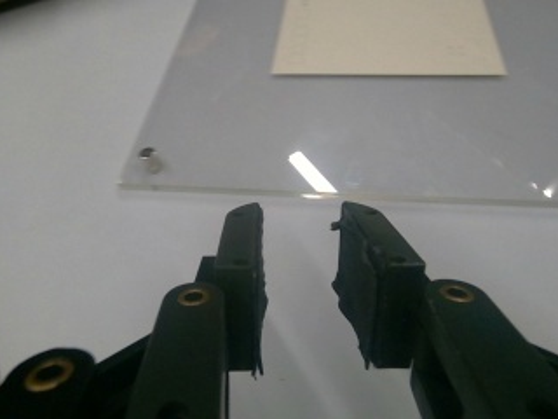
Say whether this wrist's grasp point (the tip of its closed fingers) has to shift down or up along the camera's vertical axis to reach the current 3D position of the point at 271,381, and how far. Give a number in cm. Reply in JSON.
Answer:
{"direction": "down", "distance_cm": 5.7}

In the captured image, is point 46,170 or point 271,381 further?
point 46,170

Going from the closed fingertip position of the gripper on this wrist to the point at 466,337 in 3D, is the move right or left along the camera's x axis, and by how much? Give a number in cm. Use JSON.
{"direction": "right", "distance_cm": 2.3}

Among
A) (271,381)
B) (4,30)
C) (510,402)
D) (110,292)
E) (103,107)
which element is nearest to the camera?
(510,402)

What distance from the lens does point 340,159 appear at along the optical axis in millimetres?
194

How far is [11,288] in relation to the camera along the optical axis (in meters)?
0.17

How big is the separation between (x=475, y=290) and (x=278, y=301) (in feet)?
0.31

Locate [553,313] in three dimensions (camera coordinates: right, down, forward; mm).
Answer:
(103, 39, 145)

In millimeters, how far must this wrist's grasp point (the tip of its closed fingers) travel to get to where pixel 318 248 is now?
57

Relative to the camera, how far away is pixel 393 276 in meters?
0.07

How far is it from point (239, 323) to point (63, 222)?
15.0 centimetres

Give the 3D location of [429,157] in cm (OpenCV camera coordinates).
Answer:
(7.5, -2.6, 19.0)

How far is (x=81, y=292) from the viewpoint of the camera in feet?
0.54

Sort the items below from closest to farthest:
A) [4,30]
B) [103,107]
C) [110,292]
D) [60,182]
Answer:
1. [110,292]
2. [60,182]
3. [103,107]
4. [4,30]

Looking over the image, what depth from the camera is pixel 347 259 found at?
0.310ft

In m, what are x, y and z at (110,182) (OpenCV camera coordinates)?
(-0.089, -0.014, 0.198)

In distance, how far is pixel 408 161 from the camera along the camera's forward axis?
19.0cm

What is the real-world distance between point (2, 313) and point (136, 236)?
0.07 meters

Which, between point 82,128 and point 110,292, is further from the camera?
point 82,128

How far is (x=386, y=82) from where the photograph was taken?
0.734 ft

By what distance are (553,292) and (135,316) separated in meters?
0.17

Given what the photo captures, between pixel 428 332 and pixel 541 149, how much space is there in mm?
165

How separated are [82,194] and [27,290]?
0.05 metres

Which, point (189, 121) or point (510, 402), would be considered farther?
point (189, 121)

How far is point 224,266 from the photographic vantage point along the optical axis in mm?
74

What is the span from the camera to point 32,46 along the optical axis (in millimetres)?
278

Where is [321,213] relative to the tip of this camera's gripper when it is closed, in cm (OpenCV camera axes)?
(1.4, -0.4, 6.4)
